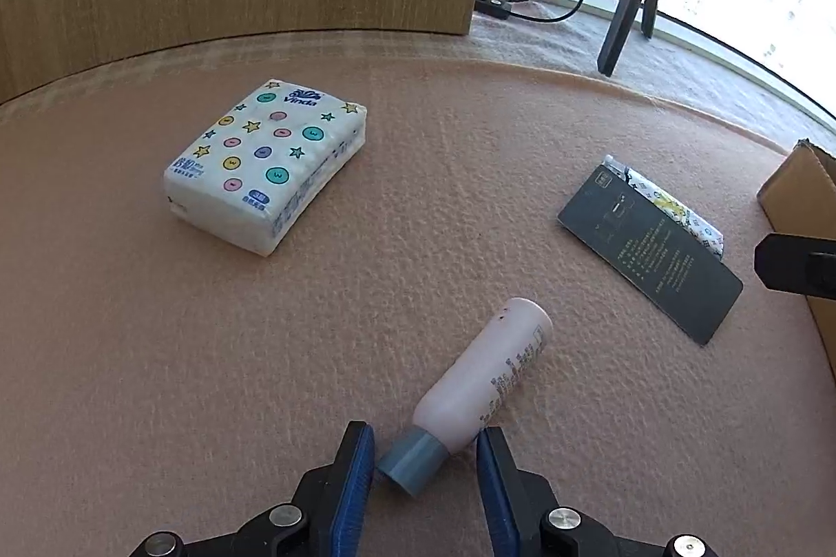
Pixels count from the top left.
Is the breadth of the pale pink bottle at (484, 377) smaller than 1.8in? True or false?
True
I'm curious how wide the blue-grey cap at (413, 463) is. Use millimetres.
15mm
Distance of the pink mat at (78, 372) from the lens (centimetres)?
12cm
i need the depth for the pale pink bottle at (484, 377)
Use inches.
5in
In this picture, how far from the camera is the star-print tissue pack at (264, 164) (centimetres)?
14cm
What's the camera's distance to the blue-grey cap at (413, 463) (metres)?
0.11m
